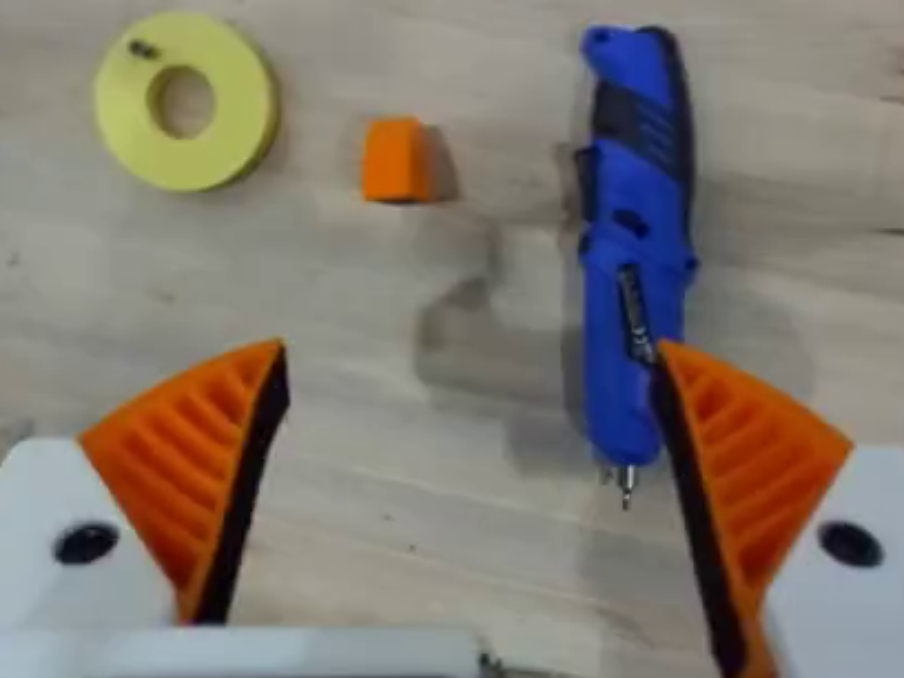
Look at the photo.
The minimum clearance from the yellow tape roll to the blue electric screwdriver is 149 mm.
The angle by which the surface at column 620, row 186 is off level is 17°.
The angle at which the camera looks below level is 81°.
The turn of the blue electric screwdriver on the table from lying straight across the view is 87°.
